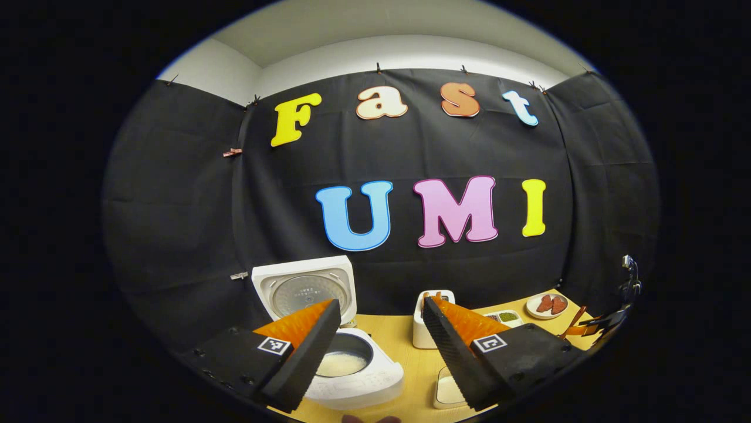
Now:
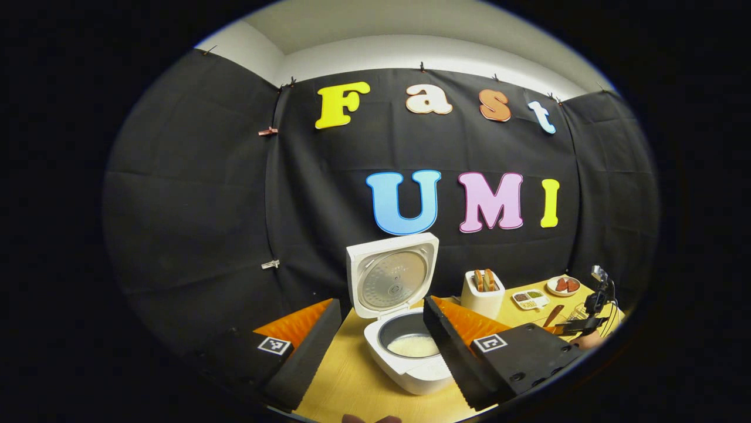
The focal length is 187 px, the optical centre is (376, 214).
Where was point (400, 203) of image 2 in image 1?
[350, 218]
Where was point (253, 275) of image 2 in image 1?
[224, 284]
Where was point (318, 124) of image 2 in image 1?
[273, 142]
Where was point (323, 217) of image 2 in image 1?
[280, 233]
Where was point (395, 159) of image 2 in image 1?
[344, 172]
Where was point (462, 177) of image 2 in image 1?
[418, 186]
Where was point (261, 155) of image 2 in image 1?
[226, 176]
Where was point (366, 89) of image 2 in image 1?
[317, 100]
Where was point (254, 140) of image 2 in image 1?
[218, 162]
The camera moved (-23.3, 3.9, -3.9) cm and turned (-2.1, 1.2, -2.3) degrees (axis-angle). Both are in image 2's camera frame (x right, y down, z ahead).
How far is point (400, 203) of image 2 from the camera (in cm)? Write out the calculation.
In image 1: (350, 218)
Lens distortion: small
Corrected for the turn = (350, 218) rotated by (2.1, -1.2, 2.3) degrees = (346, 210)
Disparity in x = 346 - 400 = -54 px
Pixels from centre = 346 - 376 = -30 px
Depth = (focal length * move right - pixels from centre * move ahead) / disparity = (187 * (-23.3) - (-30) * (-3.9)) / (-54) = (-4357.1 - 117) / (-54) = -4474.1 / (-54) = 82.9 cm
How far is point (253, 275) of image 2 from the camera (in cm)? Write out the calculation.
In image 1: (224, 284)
Lens distortion: too large to triangulate
Estimated depth: about 67.5 cm
